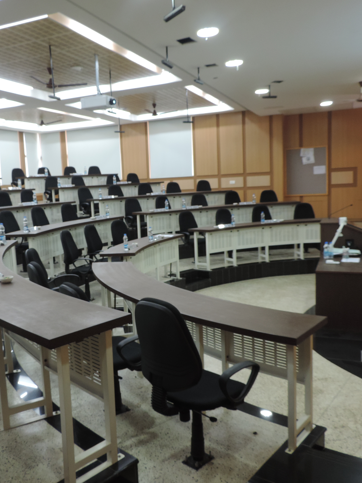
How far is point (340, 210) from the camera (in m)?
7.58
